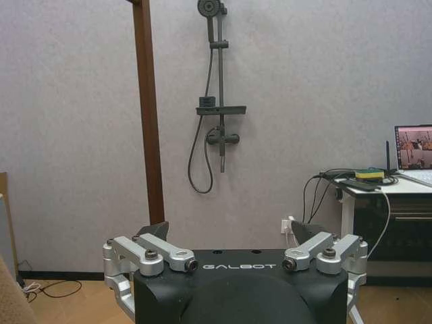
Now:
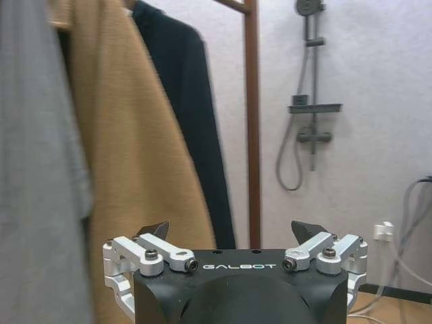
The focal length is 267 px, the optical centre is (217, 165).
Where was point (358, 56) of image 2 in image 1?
[259, 61]
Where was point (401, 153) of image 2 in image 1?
[299, 152]
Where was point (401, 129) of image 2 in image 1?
[298, 131]
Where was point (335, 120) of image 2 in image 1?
[242, 122]
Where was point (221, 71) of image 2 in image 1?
[125, 69]
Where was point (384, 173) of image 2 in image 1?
[286, 172]
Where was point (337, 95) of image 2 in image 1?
[242, 98]
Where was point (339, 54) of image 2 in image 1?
[242, 58]
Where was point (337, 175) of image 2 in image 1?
[246, 176]
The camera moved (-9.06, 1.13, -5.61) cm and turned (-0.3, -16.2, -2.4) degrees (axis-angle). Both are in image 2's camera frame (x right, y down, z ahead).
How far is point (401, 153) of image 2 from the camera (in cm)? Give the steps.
Match in image 1: (299, 152)
Lens distortion: small
Corrected for the turn = (299, 152) rotated by (0.3, 16.2, 2.4) degrees = (393, 154)
Shift in x = 393 - 401 = -8 px, too small to triangulate
Depth ≈ 142.9 cm
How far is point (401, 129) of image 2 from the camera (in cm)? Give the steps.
Match in image 1: (298, 131)
Lens distortion: small
Corrected for the turn = (298, 131) rotated by (0.3, 16.2, 2.4) degrees = (393, 130)
Shift in x = 393 - 401 = -8 px, too small to triangulate
Depth ≈ 141.3 cm
